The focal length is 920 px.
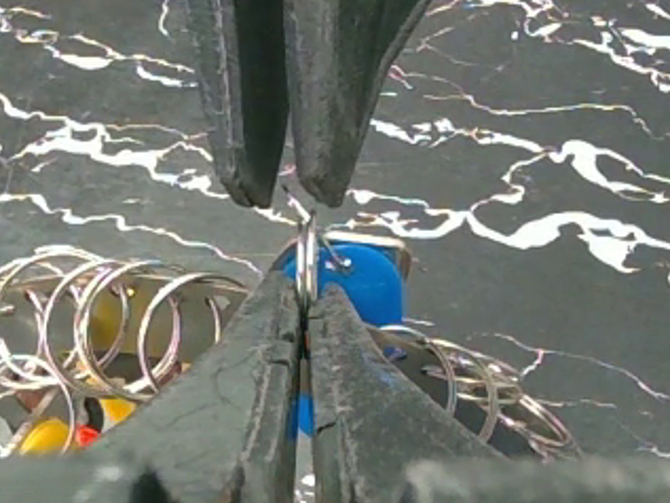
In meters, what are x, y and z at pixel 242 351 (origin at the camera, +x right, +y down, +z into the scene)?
(-0.011, 0.012, 0.108)

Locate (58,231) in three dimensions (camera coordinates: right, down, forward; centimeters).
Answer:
(-11.2, -0.9, 36.9)

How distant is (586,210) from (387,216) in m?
0.08

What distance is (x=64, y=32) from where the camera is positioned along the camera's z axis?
1.500 ft

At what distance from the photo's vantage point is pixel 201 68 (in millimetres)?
147

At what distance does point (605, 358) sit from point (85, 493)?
29.9cm

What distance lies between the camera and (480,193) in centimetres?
36.6

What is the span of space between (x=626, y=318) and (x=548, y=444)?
6.2 centimetres

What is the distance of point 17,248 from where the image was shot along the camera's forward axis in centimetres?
36.4

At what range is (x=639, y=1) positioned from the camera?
440 mm

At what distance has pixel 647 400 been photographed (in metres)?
0.30

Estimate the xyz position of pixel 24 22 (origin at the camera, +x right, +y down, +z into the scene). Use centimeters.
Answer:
(-16.2, -12.0, 46.5)

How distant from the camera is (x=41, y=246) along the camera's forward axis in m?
0.36

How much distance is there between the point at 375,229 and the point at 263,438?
0.28 m

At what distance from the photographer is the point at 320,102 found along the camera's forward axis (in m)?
0.14

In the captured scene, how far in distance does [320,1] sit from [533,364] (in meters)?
0.21

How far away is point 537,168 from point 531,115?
0.106ft

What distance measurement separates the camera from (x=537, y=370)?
313mm
